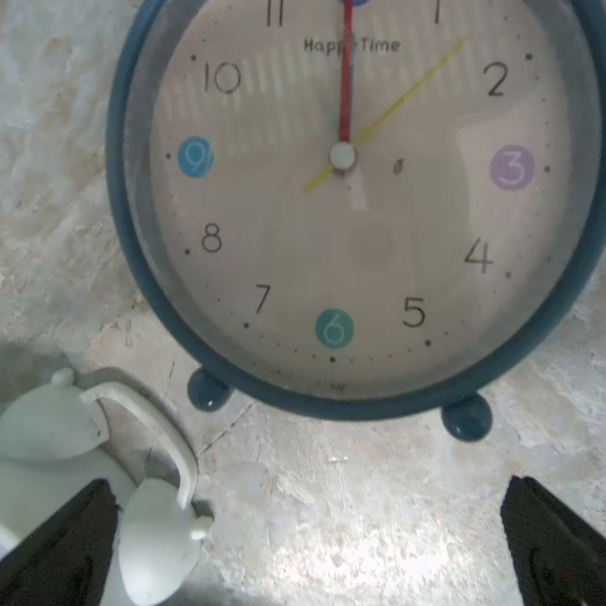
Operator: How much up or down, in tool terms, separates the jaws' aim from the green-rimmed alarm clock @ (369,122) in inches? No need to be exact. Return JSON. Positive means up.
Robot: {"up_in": 3}
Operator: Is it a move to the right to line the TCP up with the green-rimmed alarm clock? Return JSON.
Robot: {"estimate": true}
